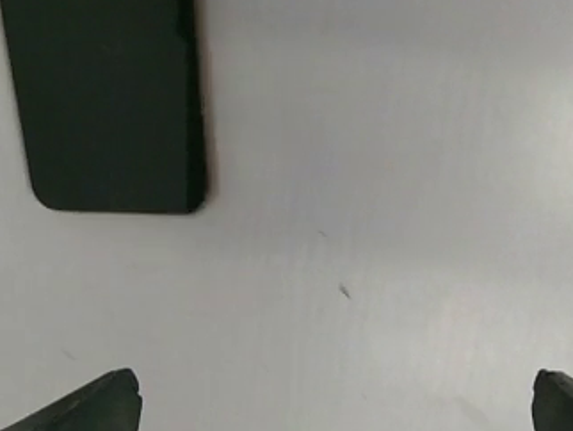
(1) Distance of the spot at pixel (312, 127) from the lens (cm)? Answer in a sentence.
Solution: Measured from the camera, the spot at pixel (312, 127) is 26 cm away.
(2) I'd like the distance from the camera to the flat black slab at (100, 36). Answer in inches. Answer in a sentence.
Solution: In this image, the depth of the flat black slab at (100, 36) is roughly 11 in.
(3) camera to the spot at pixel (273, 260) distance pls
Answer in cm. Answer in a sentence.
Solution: The spot at pixel (273, 260) appears at a camera distance of 28 cm.
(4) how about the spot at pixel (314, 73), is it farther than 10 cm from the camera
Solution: yes
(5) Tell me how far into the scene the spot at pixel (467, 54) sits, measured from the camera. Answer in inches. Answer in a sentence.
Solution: Relative to the camera, the spot at pixel (467, 54) sits at a depth of 10 in.
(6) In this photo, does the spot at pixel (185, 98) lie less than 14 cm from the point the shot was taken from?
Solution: no
